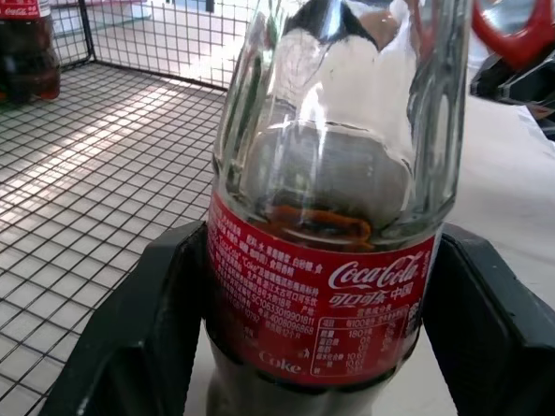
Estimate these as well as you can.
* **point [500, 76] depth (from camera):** 5.8 inches
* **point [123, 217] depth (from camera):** 8.8 inches
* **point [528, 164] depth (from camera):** 13.4 inches
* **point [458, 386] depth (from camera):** 2.9 inches
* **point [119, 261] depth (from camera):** 7.7 inches
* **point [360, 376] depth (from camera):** 2.8 inches
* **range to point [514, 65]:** 5.7 inches
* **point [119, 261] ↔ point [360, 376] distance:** 6.3 inches
